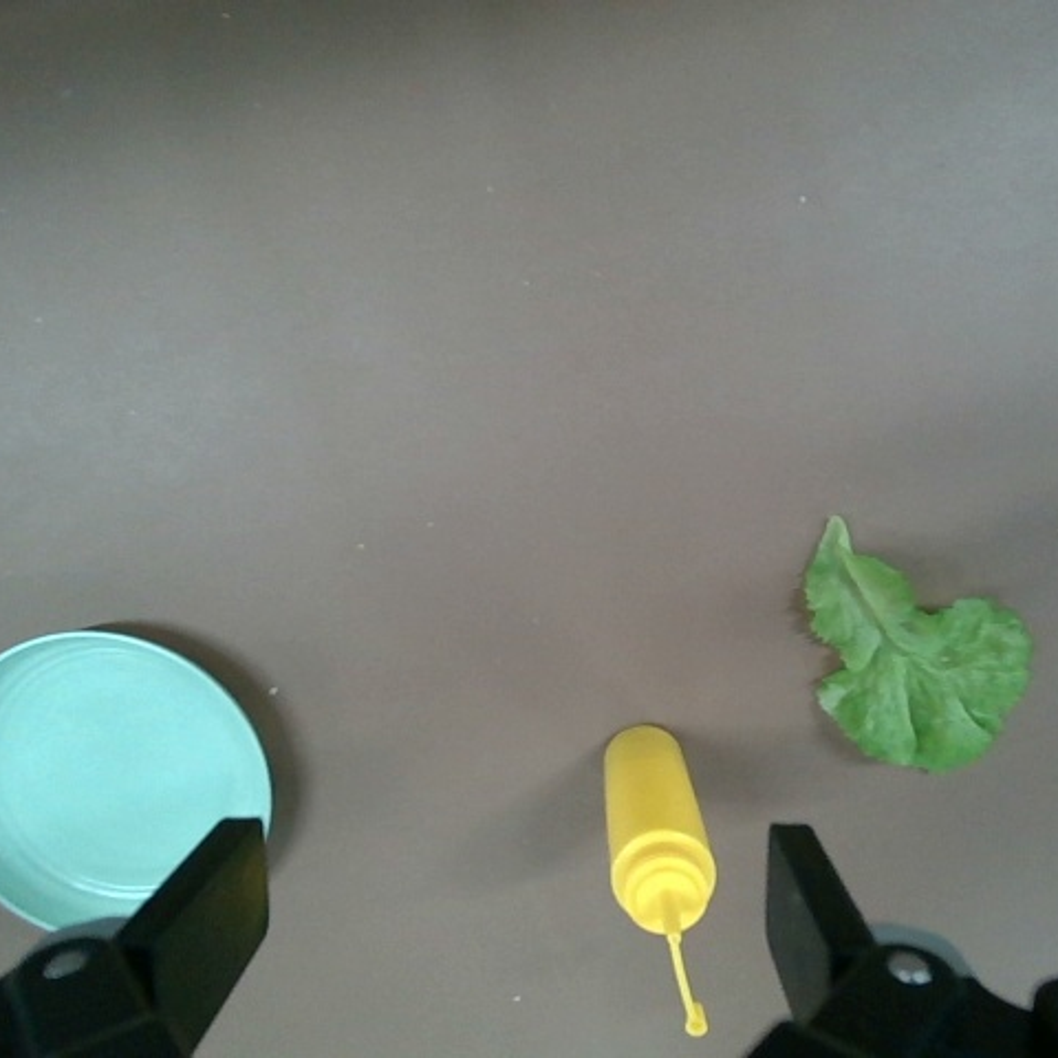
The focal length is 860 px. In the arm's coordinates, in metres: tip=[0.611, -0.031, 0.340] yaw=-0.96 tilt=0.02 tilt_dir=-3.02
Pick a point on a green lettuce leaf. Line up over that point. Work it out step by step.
Green lettuce leaf: pixel (924, 688)
Spot straight below the gripper: (563, 555)
Offset right in the picture ≈ 0.213 m
Offset up in the picture ≈ -0.083 m
Picture right, in the arm's axes = (cos(yaw), sin(yaw)) = (cos(-0.96), sin(-0.96)) = (0.574, -0.819)
Picture up, in the arm's axes = (-sin(yaw), cos(yaw)) = (0.819, 0.574)
Move = offset right · picture right + offset up · picture up = 0.213 · (0.574, -0.819) + (-0.083) · (0.819, 0.574) = (0.054, -0.222) m
Goal = tip + move = (0.611, -0.031) + (0.054, -0.222) = (0.665, -0.253) m
Distance to move = √(0.054² + (-0.222)²) = 0.228 m
Lined up already (within 0.02 m)? 0.228 ≥ 0.02, so no
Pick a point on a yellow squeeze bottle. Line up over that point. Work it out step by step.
Yellow squeeze bottle: pixel (660, 858)
Spot straight below the gripper: (563, 555)
Offset right in the picture ≈ 0.043 m
Offset up in the picture ≈ -0.116 m
Picture right, in the arm's axes = (cos(yaw), sin(yaw)) = (cos(-0.96), sin(-0.96)) = (0.574, -0.819)
Picture up, in the arm's axes = (-sin(yaw), cos(yaw)) = (0.819, 0.574)
Move = offset right · picture right + offset up · picture up = 0.043 · (0.574, -0.819) + (-0.116) · (0.819, 0.574) = (-0.070, -0.102) m
Goal = tip + move = (0.611, -0.031) + (-0.070, -0.102) = (0.541, -0.133) m
Distance to move = √((-0.070)² + (-0.102)²) = 0.124 m
Lined up already (within 0.02 m)? 0.124 ≥ 0.02, so no
